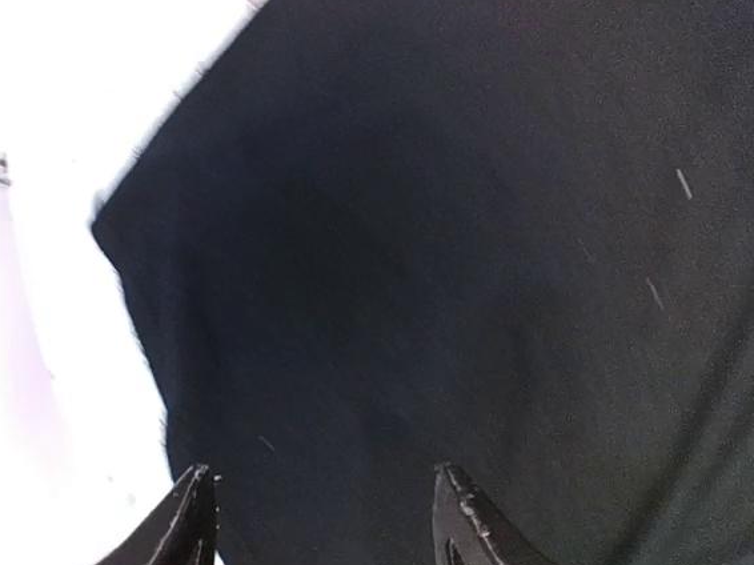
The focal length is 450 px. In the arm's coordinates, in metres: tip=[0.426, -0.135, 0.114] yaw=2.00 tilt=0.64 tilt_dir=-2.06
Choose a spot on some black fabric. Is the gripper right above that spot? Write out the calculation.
Black fabric: at (438, 224)
Where the gripper would land: (430, 384)
Gap right in the image ≈ 0.004 m
Gap up in the image ≈ 0.072 m
Image right, in the arm's axes = (cos(yaw), sin(yaw)) = (cos(2.00), sin(2.00)) = (-0.416, 0.909)
Image up, in the arm's axes = (-sin(yaw), cos(yaw)) = (-0.909, -0.416)
Move = gap right * image right + gap up * image up = 0.004 * (-0.416, 0.909) + 0.072 * (-0.909, -0.416) = (-0.067, -0.026) m
New position = tip + move = (0.426, -0.135) + (-0.067, -0.026) = (0.359, -0.161) m
Length of the move = sqrt((-0.067)^2 + (-0.026)^2) = 0.072 m
Lined up (within 0.02 m)? 0.072 >= 0.02, so no
